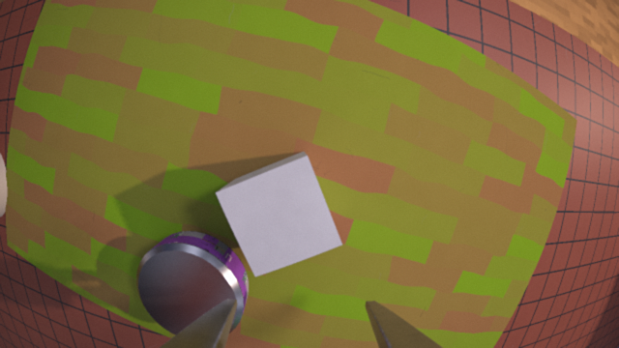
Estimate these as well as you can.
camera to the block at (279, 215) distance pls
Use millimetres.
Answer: It's roughly 153 millimetres from the lens.
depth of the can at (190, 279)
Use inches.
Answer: 6.9 inches.
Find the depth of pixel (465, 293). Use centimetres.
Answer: 22.8 centimetres.
